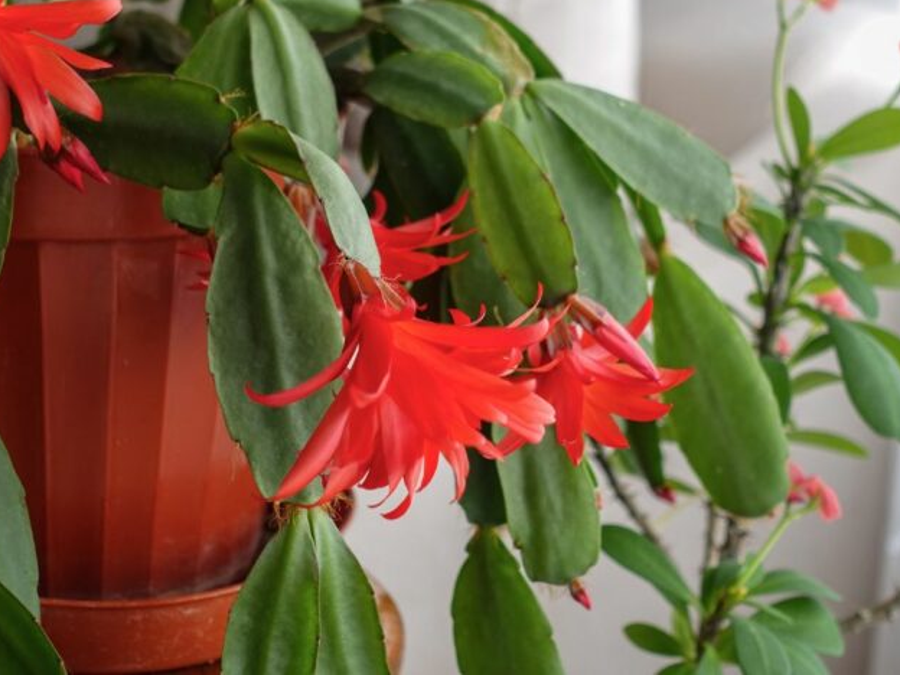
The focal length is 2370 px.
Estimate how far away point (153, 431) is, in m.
0.518
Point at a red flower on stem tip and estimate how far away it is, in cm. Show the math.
Position in the image: (411, 398)
Endpoints: (274, 495), (547, 329)
Size in the image = sqrt((547 - 274)^2 + (495 - 329)^2) = 320 px
Actual size: about 5.8 cm
Depth = focal length * actual size / size in the image = 2370 * 5.8 / 320 = 43.0 cm
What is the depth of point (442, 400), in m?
0.436
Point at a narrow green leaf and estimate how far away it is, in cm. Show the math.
Position in the image: (267, 319)
Endpoints: (253, 166), (276, 488)
Size in the image = sqrt((276 - 253)^2 + (488 - 166)^2) = 323 px
Actual size: about 6.2 cm
Depth = focal length * actual size / size in the image = 2370 * 6.2 / 323 = 45.5 cm
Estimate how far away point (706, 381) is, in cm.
52.1
